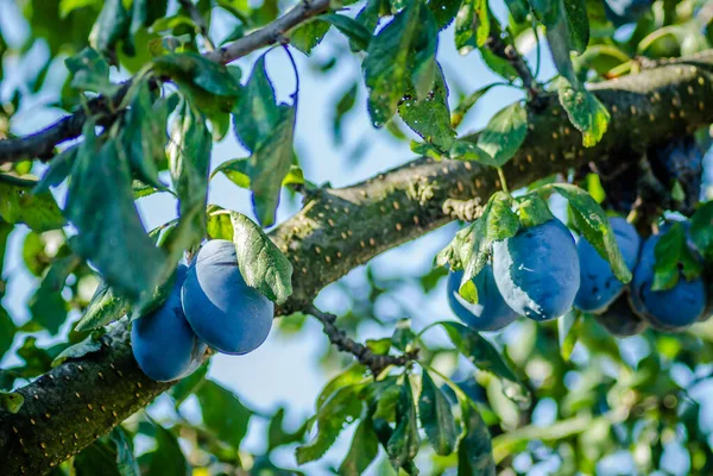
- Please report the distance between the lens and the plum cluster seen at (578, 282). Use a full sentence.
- The plum cluster seen at (578, 282) has a depth from the camera of 59.2 cm.
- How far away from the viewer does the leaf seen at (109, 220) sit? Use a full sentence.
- From where the picture was taken, the leaf seen at (109, 220) is about 44.7 cm away.
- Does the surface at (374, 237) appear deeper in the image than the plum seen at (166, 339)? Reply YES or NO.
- YES
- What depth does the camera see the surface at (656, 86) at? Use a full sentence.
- The range from the camera to the surface at (656, 86) is 75.0 cm.
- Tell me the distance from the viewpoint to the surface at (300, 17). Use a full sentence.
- The distance from the camera to the surface at (300, 17) is 54.5 cm.
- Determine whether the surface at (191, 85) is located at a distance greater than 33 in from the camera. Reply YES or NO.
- NO
